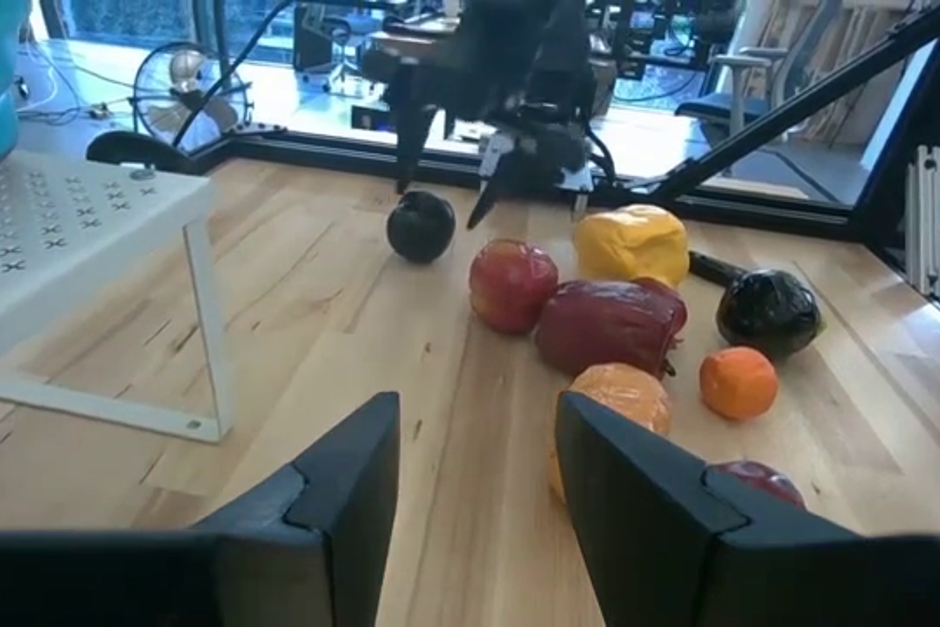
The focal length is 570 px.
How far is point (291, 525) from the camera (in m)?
0.058
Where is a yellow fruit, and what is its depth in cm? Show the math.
Location: (631, 241)
Opposite edges: (573, 238), (686, 247)
Apparent size = sqrt((686 - 573)**2 + (247 - 238)**2) = 113 px
Physical size ~ 8.4 cm
Distance from the camera = focal length * physical size / apparent size = 570 * 8.4 / 113 = 42.4 cm
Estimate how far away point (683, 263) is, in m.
0.430
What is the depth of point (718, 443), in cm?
32.1
